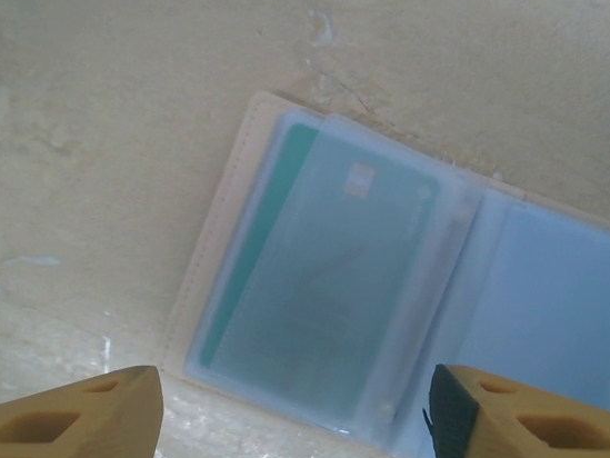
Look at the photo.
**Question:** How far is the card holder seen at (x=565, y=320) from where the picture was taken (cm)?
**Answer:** 15.2 centimetres

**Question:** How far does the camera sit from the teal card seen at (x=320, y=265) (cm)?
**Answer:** 14.9 centimetres

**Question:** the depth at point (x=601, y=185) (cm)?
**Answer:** 15.8 centimetres

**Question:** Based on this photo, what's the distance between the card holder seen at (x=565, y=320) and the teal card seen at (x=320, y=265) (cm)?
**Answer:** 8.6 centimetres

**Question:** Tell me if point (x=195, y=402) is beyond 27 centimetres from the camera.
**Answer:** no

